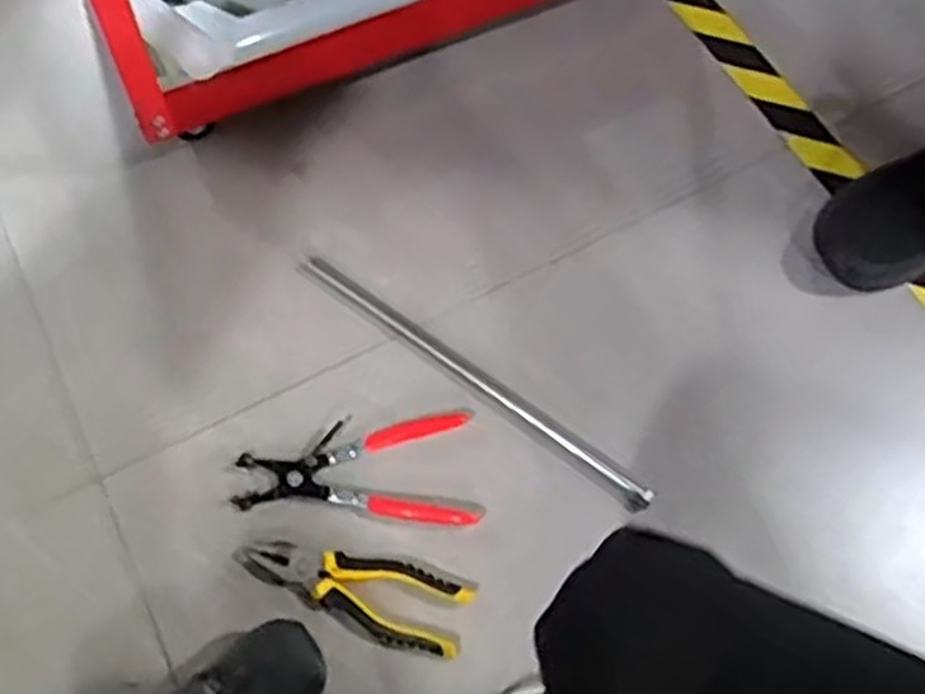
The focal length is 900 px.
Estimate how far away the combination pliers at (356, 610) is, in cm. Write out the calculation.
Edges: (251, 543), (466, 604)
True span parallel to the image plane ≈ 18.7 cm
Span in pixels = √((466 − 251)² + (604 − 543)²) = 223 px
Depth = focal length × true span ÷ span in pixels = 900 × 18.7 ÷ 223 = 75.5 cm
